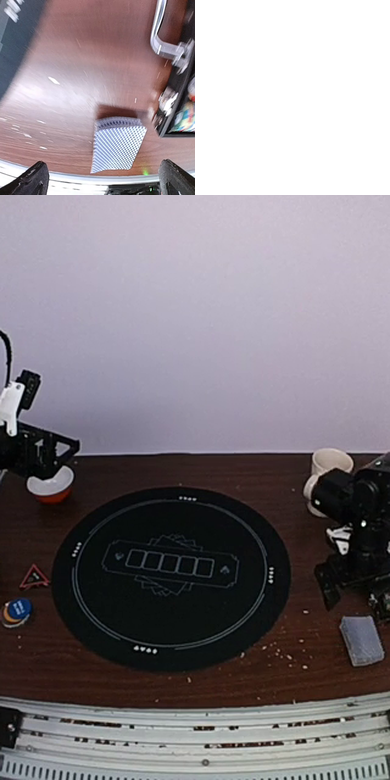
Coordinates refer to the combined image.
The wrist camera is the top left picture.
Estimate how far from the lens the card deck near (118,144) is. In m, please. 0.163 metres.
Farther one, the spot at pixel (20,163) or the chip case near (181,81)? The spot at pixel (20,163).
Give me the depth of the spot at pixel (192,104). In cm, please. 13.7 centimetres.
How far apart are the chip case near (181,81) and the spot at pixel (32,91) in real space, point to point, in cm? 17.3 centimetres.
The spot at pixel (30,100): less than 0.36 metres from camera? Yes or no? Yes.
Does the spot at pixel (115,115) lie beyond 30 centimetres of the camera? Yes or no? No.
